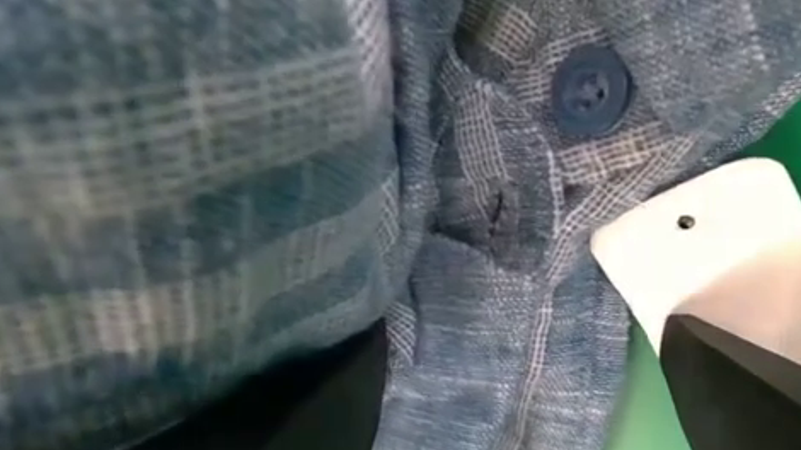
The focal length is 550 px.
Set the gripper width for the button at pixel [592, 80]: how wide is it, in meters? 0.013 m
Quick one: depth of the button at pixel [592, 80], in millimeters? 89 mm
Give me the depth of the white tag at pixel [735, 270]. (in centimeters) 9.6 cm
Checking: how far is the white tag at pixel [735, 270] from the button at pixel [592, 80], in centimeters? 4.1 cm
